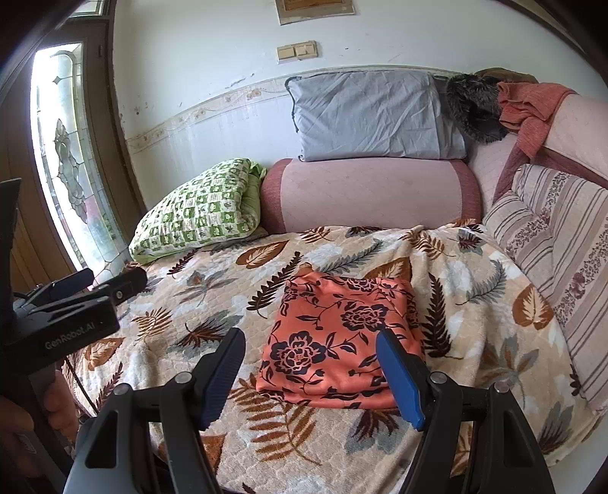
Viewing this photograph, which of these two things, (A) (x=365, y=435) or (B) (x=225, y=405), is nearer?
(A) (x=365, y=435)

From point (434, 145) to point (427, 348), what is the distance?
27.87 inches

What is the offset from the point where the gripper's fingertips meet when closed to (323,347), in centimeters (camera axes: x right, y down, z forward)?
(2.1, 8.0, 19.9)

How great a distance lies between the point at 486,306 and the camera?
348mm

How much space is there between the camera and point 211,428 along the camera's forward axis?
27.1 cm

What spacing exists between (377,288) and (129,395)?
42.9cm

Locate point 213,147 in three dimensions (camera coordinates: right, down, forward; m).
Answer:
(-0.460, -0.586, 0.964)

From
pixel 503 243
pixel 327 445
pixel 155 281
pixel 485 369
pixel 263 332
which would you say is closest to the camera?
pixel 327 445

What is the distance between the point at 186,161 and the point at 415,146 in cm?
107.9

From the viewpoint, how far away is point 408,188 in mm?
682

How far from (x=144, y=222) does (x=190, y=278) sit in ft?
1.200

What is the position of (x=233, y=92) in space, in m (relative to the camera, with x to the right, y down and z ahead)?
(-0.339, -0.794, 0.802)

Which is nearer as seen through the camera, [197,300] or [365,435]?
[365,435]

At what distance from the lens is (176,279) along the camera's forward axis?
0.630 meters

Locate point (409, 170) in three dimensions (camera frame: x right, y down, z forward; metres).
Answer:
(0.343, -0.330, 0.689)

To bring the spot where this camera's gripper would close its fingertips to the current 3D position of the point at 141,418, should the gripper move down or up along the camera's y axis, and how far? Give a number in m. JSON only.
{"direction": "down", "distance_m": 0.024}

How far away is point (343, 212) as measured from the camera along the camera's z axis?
740mm

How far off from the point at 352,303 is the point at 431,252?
30.0 centimetres

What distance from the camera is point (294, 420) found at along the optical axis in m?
0.280

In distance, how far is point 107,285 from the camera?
10.9cm

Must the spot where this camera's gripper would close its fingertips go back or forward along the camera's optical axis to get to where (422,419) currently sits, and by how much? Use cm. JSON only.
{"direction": "back", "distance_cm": 6.6}

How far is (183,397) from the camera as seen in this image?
0.070 m

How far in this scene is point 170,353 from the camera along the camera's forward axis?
39.7 centimetres

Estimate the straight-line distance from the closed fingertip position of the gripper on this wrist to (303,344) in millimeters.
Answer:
223

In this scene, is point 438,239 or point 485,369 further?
point 438,239

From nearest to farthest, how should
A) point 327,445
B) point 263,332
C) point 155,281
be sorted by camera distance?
point 327,445 < point 263,332 < point 155,281

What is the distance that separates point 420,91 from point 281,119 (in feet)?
1.900
